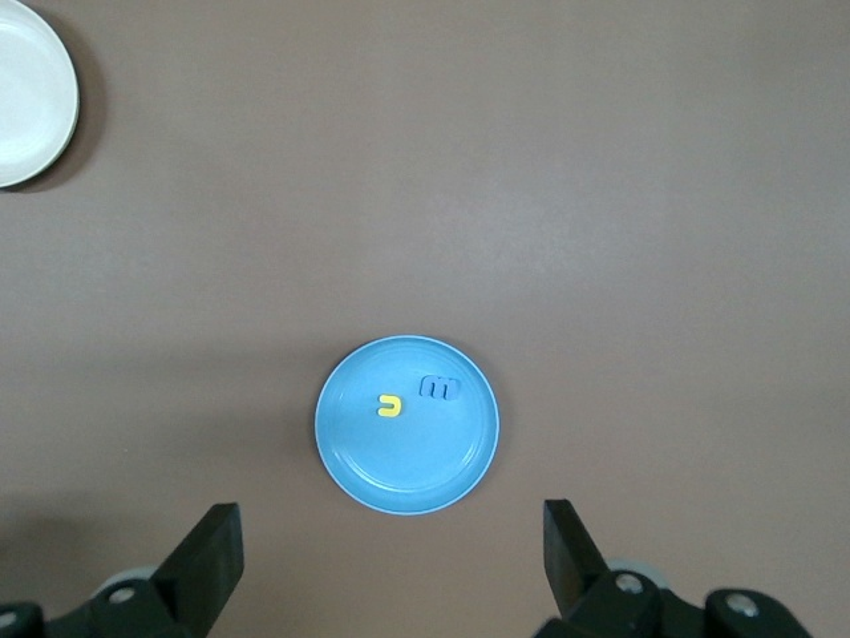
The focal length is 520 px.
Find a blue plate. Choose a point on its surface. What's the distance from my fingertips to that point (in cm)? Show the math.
Where the fingertips would meet: at (394, 508), depth ≈ 16.4 cm
Blue plate: at (405, 412), depth ≈ 57.1 cm
Forward = object depth - fingertip depth = 57.1 - 16.4 = 40.7 cm
Right of the fingertips ≈ -1.4 cm
Down from the fingertips ≈ 4.2 cm
Distance = √(forward² + right² + down²) = √(40.7² + (-1.4)² + 4.2²) = 40.9 cm
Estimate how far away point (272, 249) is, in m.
0.56
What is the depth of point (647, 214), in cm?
56.3
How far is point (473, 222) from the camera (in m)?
0.56
